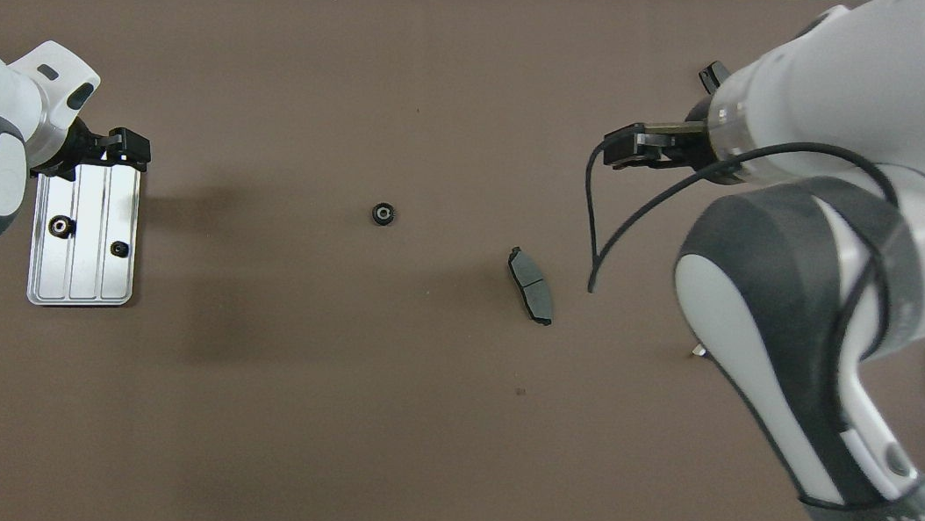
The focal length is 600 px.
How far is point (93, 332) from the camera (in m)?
0.849
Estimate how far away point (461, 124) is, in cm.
89.9
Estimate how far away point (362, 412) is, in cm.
84.7
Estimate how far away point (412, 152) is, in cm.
89.5
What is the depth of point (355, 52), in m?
0.920
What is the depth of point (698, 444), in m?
0.312
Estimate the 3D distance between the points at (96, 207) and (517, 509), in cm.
73.2
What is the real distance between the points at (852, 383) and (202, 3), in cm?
110.7
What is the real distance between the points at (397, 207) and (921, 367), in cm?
78.1
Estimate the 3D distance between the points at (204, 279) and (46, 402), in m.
0.266
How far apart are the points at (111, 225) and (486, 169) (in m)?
0.550
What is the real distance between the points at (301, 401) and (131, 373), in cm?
24.1
